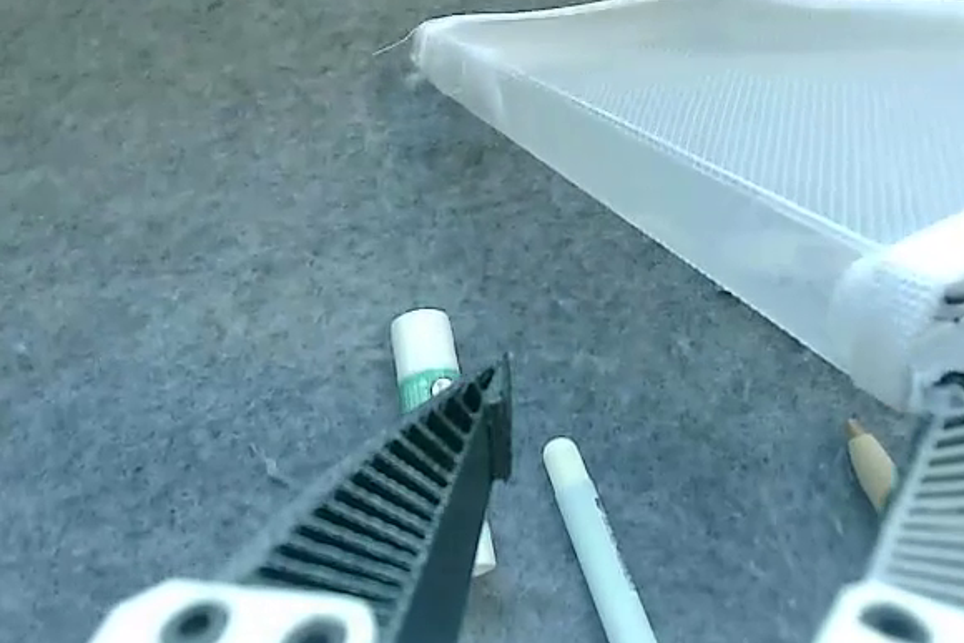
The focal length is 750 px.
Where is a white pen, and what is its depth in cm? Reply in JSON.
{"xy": [615, 595], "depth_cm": 21.2}
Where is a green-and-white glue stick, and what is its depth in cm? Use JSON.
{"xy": [422, 338], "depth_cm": 25.0}
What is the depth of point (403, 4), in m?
0.348
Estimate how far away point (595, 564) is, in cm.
21.7
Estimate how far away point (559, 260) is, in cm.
27.4
